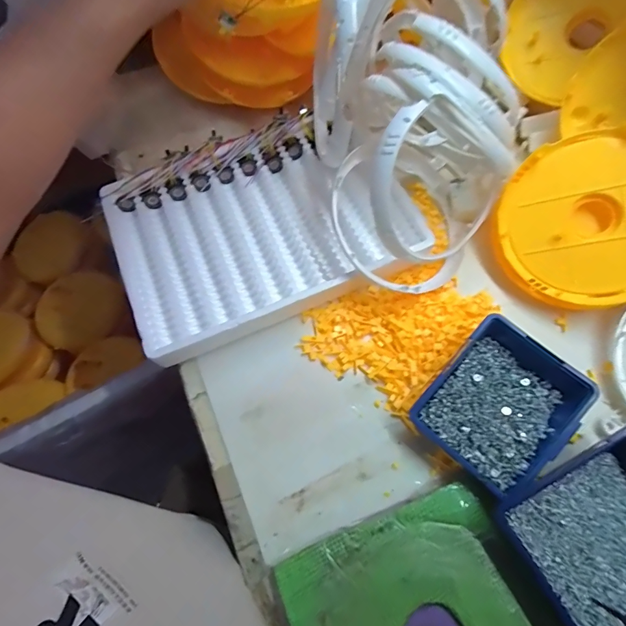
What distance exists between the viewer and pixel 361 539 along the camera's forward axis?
1.249 ft

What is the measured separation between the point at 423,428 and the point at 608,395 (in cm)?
21.6

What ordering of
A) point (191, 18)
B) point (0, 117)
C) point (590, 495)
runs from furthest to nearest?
point (191, 18) > point (590, 495) > point (0, 117)

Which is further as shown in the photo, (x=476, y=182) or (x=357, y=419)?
(x=476, y=182)

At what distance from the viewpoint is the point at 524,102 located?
20.50 inches

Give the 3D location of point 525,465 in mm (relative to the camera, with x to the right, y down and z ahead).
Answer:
(198, 143, 374)

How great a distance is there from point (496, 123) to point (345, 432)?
0.35m

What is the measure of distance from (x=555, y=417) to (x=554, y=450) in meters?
0.04

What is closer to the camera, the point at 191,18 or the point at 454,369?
the point at 454,369

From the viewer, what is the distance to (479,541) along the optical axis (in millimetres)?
376

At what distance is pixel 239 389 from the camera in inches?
17.53

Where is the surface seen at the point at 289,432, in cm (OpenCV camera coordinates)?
(-2.5, 12.9, 43.3)

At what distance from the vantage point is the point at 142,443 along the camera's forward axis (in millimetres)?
619

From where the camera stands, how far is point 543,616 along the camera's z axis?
35.0 centimetres

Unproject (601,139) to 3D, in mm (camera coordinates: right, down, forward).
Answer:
(308, -185, 428)

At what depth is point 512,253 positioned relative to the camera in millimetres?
463

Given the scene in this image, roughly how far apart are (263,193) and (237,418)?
0.28 metres

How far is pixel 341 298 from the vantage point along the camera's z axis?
47.4cm

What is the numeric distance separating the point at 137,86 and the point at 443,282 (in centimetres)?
51.2

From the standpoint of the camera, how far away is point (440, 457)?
416mm

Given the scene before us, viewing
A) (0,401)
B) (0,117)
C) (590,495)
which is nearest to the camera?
(0,117)

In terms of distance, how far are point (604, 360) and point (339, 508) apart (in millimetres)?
333

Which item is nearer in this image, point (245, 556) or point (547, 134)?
point (245, 556)
